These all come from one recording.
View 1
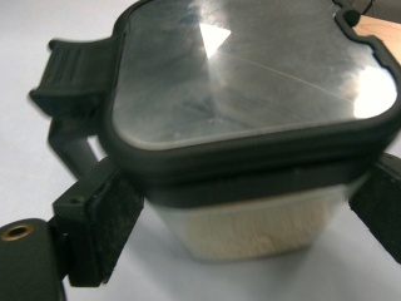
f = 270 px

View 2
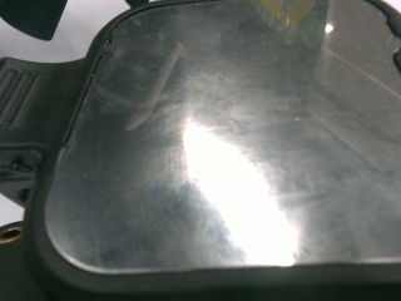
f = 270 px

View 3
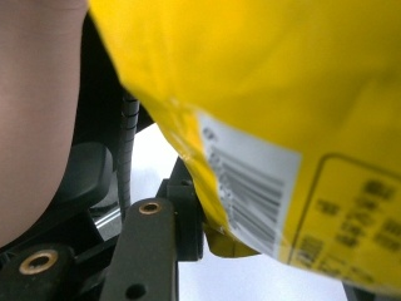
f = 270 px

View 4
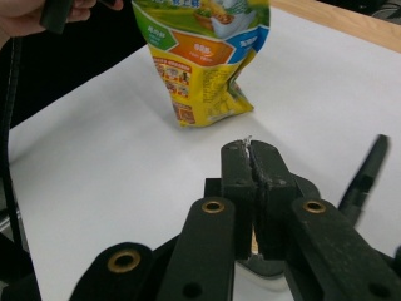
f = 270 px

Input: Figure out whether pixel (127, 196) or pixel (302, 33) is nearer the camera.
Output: Pixel (127, 196), I think.
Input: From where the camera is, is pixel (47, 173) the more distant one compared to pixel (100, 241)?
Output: yes
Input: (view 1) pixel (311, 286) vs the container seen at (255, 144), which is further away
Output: Pixel (311, 286), it's more distant.
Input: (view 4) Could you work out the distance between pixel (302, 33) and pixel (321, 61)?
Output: Estimated: 7.8 cm.
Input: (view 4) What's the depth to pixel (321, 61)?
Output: Its depth is about 36.3 cm.
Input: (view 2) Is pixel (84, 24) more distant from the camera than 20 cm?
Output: yes
